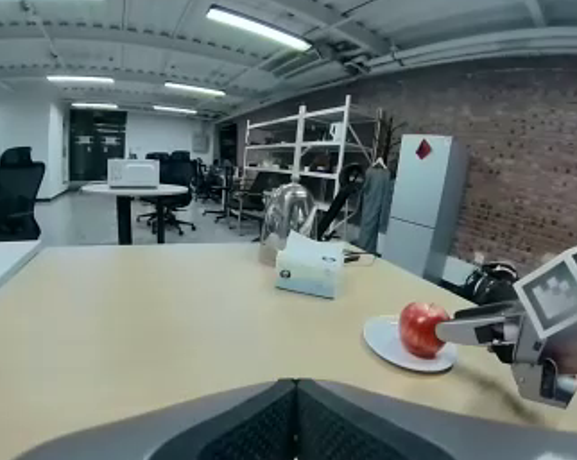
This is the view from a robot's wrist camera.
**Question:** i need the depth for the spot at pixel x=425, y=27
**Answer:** I'd say 2443 mm.

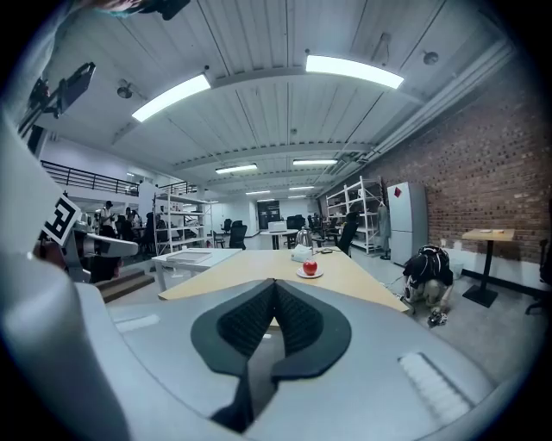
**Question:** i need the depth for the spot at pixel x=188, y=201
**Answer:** I'd say 3593 mm.

